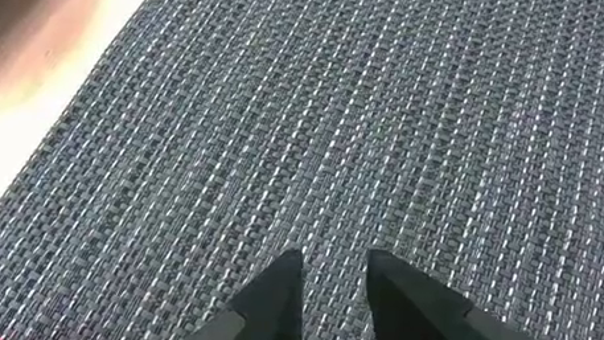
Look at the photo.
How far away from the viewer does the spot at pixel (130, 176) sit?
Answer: Around 16.2 cm.
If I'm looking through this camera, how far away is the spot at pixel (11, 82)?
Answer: It's roughly 17.5 cm from the lens.
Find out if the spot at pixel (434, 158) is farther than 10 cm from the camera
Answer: yep
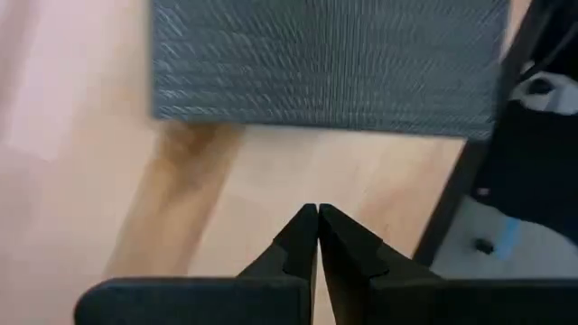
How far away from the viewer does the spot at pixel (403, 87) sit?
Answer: Around 19.8 cm.
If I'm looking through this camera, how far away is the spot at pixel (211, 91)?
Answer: It's roughly 17.3 cm from the lens.
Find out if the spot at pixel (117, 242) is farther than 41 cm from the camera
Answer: nope
